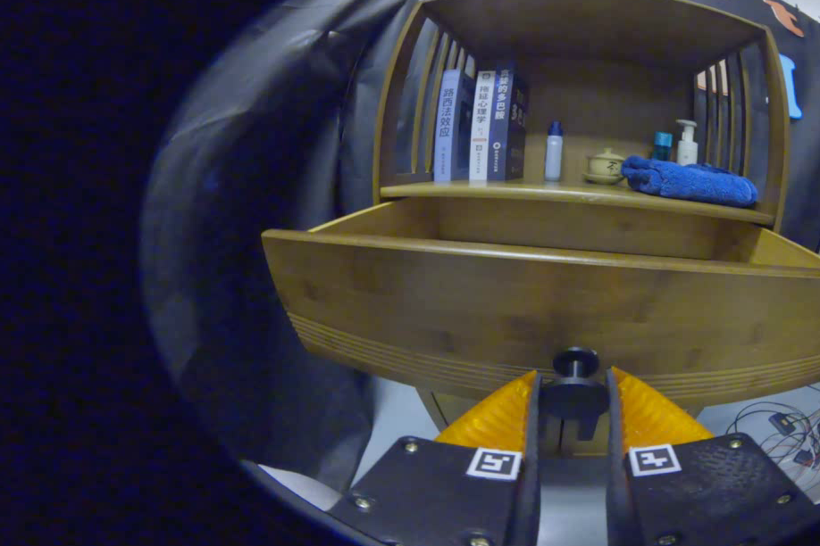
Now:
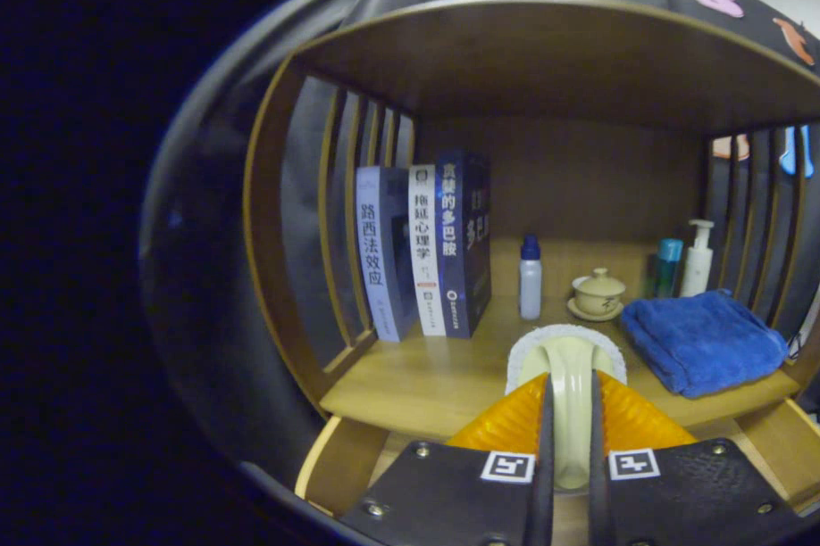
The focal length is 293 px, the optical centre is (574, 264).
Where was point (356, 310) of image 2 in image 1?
[426, 154]
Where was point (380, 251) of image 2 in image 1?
[452, 115]
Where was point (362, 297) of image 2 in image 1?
[431, 145]
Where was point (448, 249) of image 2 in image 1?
[499, 115]
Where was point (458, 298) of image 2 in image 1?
[501, 147]
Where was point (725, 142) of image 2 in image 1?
[703, 74]
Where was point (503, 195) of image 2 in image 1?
[538, 106]
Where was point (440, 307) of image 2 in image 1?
[486, 155]
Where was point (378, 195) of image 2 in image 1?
[457, 84]
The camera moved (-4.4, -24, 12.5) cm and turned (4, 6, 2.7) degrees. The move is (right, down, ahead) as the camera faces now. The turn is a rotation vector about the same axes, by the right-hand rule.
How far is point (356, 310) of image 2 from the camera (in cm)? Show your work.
Match in image 1: (426, 154)
Lens distortion: too large to triangulate
Depth ≈ 28.3 cm
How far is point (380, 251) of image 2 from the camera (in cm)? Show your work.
Match in image 1: (452, 115)
Lens distortion: too large to triangulate
Depth ≈ 28.4 cm
